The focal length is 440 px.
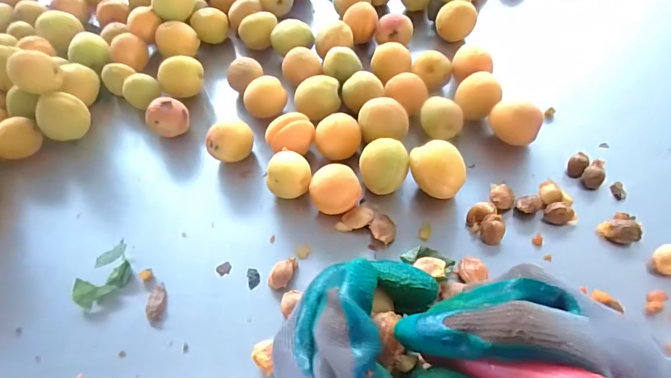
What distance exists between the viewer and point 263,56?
1.780ft

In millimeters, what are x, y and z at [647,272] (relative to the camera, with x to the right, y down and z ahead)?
(250, 67, 355)

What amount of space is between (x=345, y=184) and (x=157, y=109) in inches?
8.02

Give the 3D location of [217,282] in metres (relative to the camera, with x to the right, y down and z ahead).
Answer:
(-0.097, 0.076, 0.364)

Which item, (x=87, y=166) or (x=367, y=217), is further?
(x=87, y=166)

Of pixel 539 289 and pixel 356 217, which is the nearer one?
pixel 539 289

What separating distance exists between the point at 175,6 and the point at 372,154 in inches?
11.92

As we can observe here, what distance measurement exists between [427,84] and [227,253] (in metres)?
0.255

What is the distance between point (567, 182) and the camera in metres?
0.408

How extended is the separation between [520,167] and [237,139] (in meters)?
0.271

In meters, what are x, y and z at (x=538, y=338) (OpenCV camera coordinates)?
(0.072, 0.053, 0.158)

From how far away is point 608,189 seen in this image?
1.298ft

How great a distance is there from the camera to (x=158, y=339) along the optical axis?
1.120ft

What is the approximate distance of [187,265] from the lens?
1.224ft

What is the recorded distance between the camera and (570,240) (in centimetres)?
37.7

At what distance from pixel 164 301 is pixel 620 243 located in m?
0.376

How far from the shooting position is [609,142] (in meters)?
0.426

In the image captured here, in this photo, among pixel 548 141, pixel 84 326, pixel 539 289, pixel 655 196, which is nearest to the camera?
pixel 539 289

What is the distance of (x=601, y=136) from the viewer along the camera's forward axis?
1.418 feet

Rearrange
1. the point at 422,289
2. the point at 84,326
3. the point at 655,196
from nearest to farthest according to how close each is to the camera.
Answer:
the point at 422,289
the point at 84,326
the point at 655,196

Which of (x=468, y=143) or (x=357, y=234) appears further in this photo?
(x=468, y=143)

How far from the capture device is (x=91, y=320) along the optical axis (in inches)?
14.03

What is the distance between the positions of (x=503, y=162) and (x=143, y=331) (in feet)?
1.160
